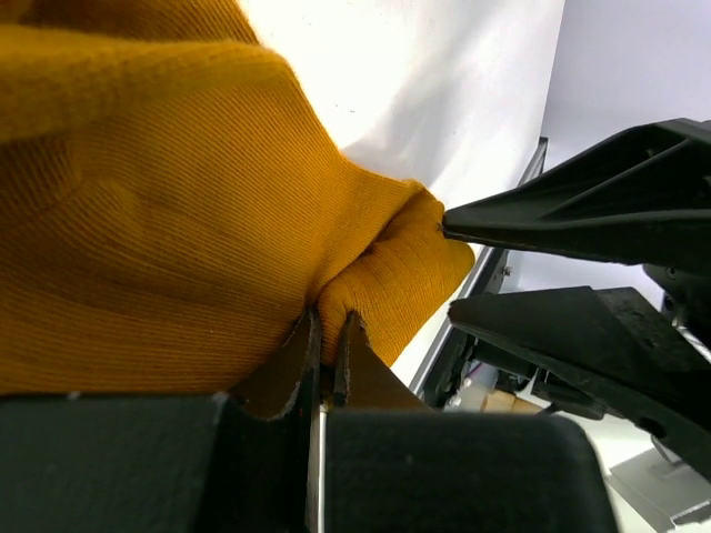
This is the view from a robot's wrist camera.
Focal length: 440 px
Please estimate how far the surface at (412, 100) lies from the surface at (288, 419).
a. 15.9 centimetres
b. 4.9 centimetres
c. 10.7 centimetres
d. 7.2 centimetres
a
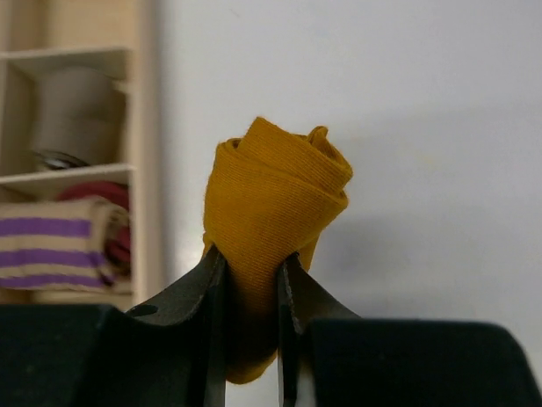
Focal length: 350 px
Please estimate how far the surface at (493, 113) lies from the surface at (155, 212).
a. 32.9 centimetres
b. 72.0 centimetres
a
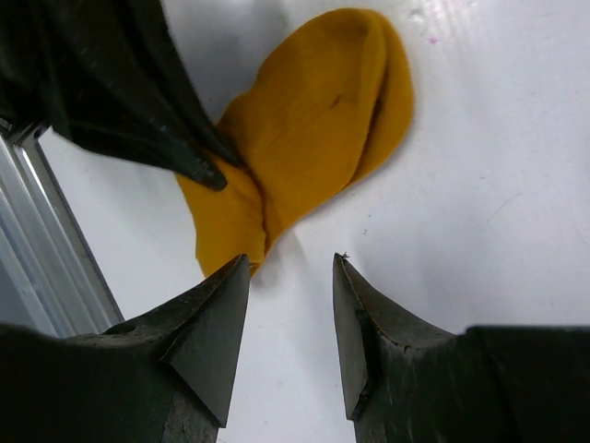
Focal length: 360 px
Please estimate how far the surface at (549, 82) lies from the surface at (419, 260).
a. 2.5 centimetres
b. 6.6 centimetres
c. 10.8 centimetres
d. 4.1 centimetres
c
